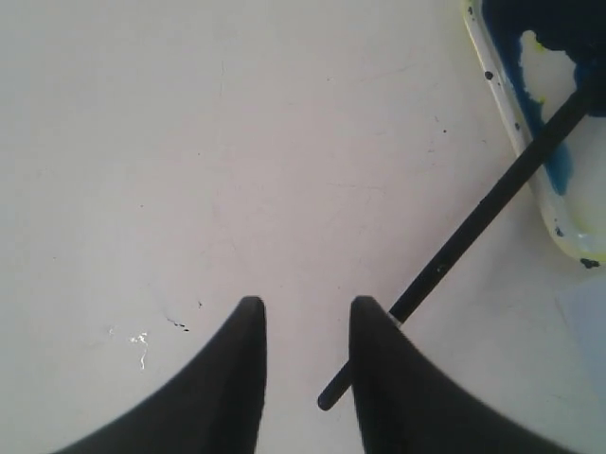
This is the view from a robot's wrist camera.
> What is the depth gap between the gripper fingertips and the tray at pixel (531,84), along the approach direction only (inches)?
around 7.5 inches
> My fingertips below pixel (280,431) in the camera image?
no
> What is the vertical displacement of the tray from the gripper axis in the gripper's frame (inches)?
up by 1.6 inches
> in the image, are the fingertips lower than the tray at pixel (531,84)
yes
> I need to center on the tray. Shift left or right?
right
